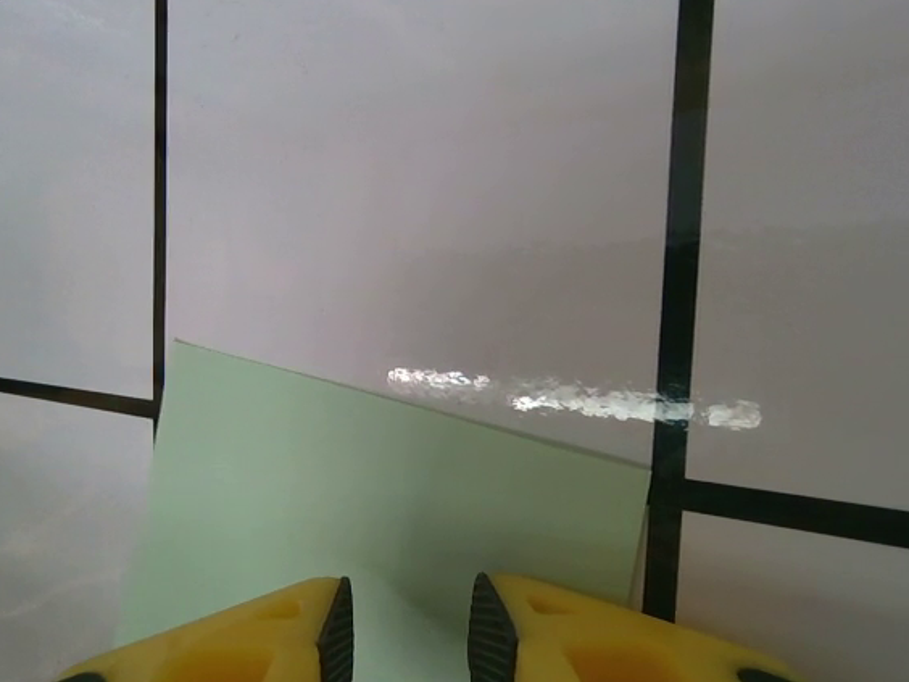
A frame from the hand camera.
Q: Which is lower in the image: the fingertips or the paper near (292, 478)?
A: the fingertips
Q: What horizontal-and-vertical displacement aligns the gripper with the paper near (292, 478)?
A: left 0.022 metres and up 0.005 metres
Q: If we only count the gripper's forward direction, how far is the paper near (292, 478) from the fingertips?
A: about 0.025 metres
